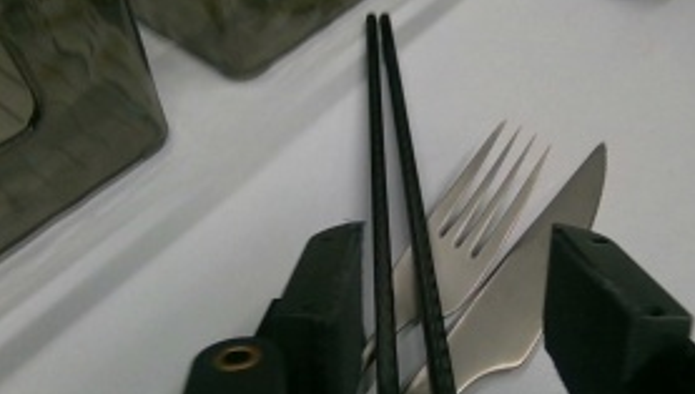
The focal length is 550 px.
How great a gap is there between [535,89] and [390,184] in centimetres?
7.9

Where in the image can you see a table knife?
(543, 244)

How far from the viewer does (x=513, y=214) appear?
0.17m

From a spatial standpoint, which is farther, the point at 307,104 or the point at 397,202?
the point at 307,104

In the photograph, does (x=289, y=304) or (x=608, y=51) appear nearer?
(x=289, y=304)

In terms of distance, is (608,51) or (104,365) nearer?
(104,365)

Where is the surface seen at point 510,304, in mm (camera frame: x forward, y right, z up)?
(151, 47, -31)

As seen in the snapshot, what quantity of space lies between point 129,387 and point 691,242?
0.17m

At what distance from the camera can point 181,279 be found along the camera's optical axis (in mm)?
159

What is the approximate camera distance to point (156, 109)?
0.18m

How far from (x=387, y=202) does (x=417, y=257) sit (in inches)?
0.94

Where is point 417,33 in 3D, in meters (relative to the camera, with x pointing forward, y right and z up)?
(0.234, 0.030, 0.069)

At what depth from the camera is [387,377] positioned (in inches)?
5.35

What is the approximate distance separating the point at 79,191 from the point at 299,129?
0.07 meters

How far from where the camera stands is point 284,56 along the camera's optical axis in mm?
221

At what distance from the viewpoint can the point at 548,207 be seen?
0.575 feet

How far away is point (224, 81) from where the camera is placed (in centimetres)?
21.1

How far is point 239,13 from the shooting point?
18.9 centimetres

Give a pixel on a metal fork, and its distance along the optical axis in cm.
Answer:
(485,202), 17.7 cm
